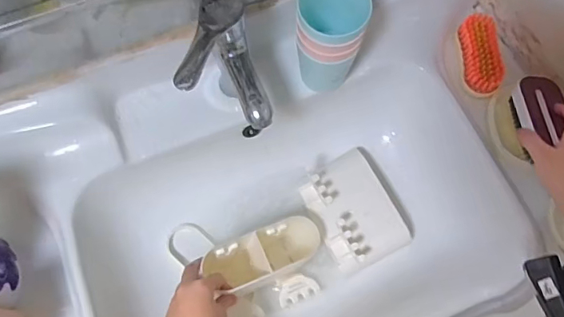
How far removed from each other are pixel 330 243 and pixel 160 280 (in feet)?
0.75

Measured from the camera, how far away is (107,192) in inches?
22.44

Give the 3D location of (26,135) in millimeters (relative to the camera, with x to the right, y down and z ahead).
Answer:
(-306, -28, 565)

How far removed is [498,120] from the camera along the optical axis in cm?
62.1

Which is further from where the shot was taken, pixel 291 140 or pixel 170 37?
pixel 291 140

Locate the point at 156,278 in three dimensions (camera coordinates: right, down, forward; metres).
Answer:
(-0.162, 0.154, 0.604)

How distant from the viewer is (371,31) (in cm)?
63.0

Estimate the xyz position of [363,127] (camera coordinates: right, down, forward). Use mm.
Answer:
(124, -47, 697)

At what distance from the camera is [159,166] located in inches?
24.19

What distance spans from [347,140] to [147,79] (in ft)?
0.99

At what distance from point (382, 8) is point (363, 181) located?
24.1 cm

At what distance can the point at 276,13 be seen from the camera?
59.7 cm

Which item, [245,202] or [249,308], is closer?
[249,308]

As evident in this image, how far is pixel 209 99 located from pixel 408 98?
28.3cm

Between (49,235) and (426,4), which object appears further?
(426,4)

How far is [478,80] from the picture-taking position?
0.62 meters

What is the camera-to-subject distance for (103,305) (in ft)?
1.76

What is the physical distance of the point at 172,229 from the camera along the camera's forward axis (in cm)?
64.4

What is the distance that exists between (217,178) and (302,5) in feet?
0.88

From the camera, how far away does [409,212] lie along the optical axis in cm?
67.4

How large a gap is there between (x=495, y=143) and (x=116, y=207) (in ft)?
1.63
